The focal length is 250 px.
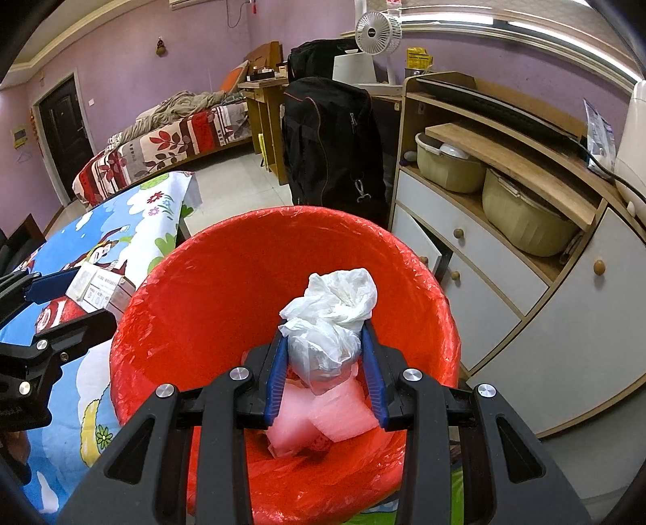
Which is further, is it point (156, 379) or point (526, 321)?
point (526, 321)

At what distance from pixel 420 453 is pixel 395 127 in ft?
2.407

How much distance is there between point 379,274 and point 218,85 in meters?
3.743

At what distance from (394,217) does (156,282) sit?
66.8 centimetres

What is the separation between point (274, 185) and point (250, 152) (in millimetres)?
855

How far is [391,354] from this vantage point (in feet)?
0.301

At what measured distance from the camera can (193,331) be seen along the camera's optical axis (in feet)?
0.770

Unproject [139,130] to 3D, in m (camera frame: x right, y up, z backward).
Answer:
(-1.912, 1.415, -1.747)

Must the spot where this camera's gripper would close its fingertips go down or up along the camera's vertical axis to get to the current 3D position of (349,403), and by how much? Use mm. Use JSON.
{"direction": "down", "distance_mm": 94}

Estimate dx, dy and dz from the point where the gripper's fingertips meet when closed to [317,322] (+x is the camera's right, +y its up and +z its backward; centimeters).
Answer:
(-0.4, 1.2, 2.0)

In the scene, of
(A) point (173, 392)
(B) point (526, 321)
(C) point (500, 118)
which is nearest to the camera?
(A) point (173, 392)

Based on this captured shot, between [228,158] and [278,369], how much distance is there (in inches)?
97.93

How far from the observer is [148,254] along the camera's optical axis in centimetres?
27.3

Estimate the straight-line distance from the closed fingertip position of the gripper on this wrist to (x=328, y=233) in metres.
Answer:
0.122

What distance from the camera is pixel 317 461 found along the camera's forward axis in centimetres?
24.1

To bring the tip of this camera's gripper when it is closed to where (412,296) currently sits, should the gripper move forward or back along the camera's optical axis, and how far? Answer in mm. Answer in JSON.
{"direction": "forward", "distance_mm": 49}

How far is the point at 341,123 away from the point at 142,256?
55.5 cm

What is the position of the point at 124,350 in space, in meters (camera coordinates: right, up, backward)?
(-0.160, -0.067, -0.143)

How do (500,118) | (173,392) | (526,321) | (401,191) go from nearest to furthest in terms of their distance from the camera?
1. (173,392)
2. (500,118)
3. (526,321)
4. (401,191)

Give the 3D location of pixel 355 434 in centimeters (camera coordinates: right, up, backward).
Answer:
(3.1, -17.1, -21.1)

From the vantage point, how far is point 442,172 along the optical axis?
483 millimetres

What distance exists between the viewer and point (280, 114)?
121.5 centimetres

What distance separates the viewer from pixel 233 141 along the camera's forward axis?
76.54 inches

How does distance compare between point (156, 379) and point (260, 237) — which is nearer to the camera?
point (156, 379)

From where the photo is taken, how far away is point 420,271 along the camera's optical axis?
170mm

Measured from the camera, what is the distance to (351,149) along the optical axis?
61.8 cm

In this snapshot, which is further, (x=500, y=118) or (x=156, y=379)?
(x=500, y=118)
